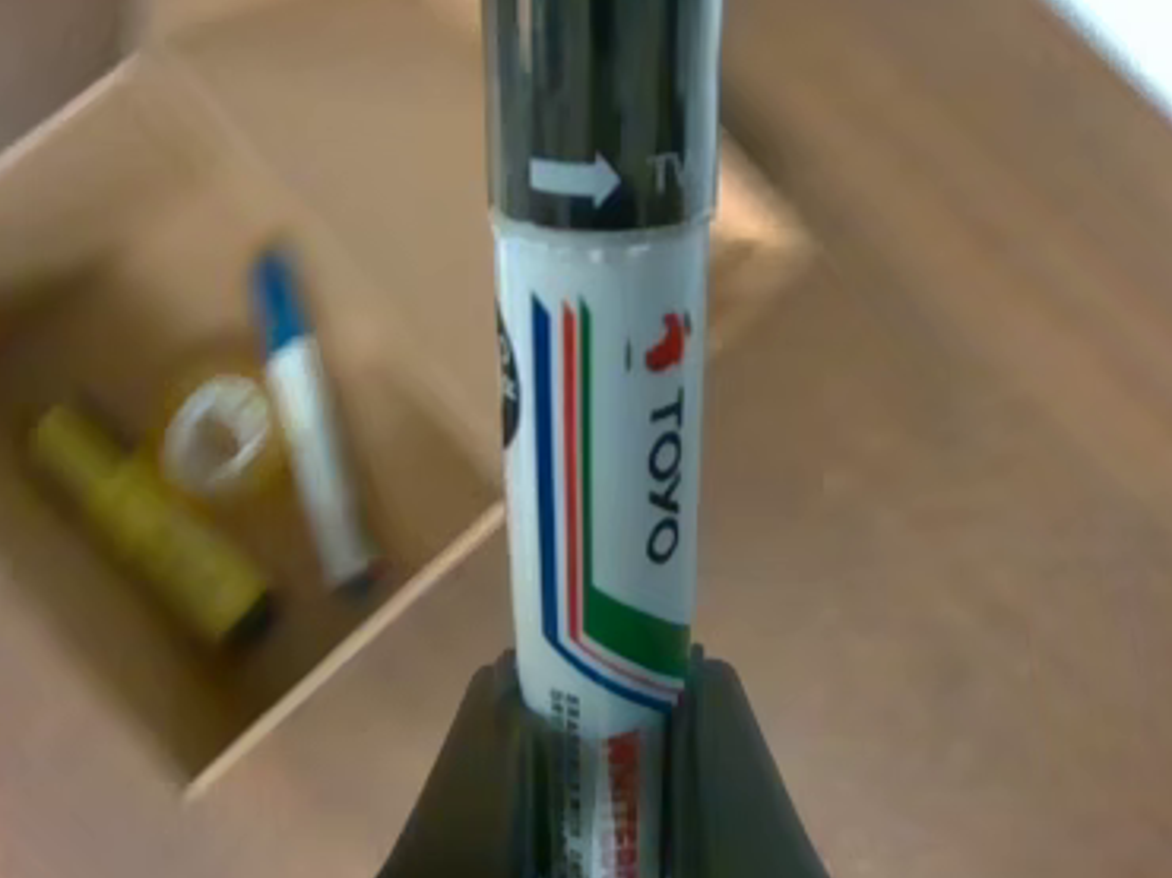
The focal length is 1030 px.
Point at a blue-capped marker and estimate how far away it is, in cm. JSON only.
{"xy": [350, 559], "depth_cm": 40.9}
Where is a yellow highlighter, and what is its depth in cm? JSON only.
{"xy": [159, 540], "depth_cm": 39.2}
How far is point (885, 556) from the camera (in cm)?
43.4
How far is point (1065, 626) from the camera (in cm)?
43.6
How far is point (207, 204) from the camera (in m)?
0.428
